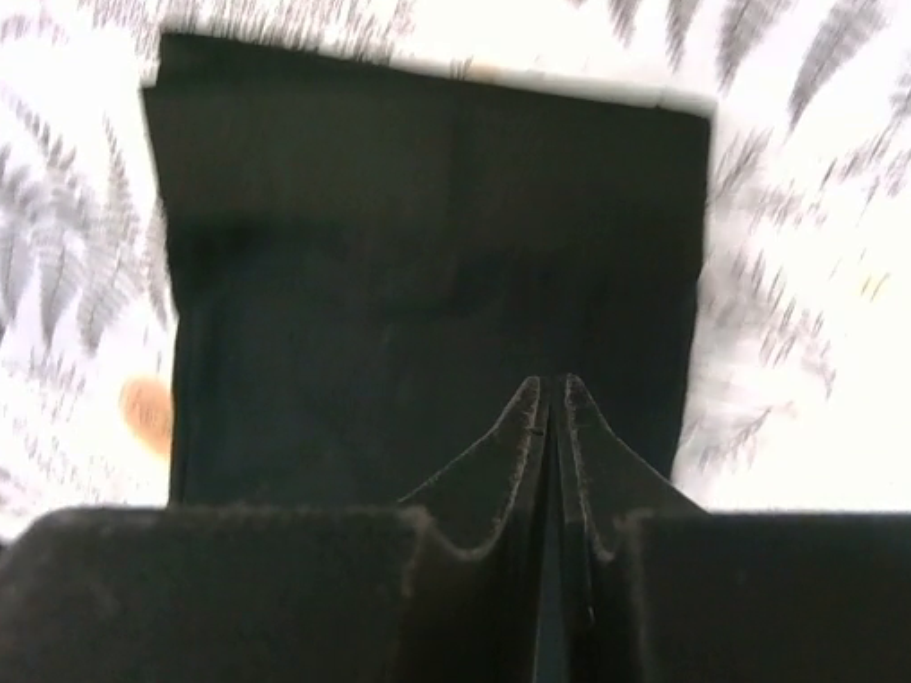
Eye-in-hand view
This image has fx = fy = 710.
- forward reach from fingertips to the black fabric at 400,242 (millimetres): 58
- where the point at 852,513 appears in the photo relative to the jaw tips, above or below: below
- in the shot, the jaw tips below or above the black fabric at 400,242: below
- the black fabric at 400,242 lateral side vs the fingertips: left
